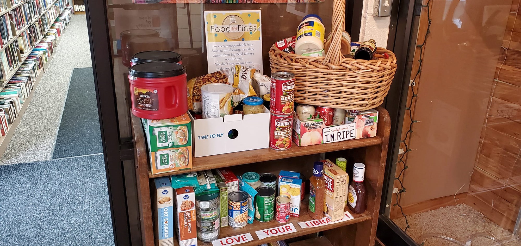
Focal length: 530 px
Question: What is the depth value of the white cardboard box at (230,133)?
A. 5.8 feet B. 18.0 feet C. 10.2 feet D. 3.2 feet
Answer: A

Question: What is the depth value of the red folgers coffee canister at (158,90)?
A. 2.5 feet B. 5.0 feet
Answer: B

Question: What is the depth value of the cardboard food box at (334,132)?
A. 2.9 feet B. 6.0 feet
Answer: B

